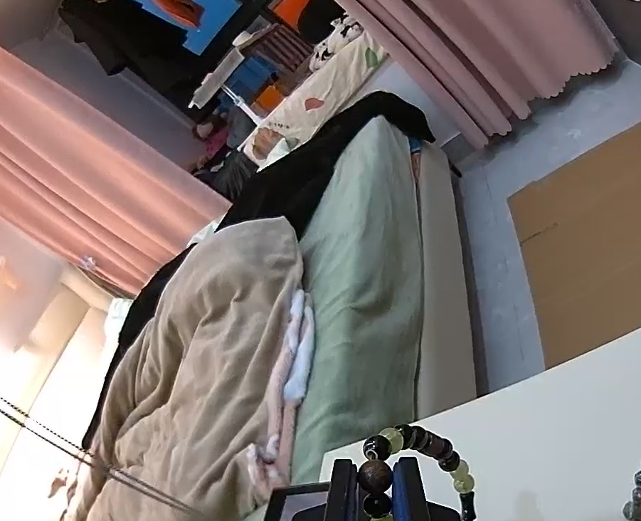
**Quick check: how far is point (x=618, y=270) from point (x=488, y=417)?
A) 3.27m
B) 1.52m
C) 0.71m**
C

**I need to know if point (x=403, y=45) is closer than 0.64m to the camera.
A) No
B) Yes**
A

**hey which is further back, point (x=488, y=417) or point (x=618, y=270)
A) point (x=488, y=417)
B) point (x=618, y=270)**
B

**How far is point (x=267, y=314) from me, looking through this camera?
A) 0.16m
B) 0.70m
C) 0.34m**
B

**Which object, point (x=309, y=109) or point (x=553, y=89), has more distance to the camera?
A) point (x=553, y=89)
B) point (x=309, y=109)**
B

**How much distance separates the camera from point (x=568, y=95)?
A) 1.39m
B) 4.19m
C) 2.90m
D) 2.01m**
A

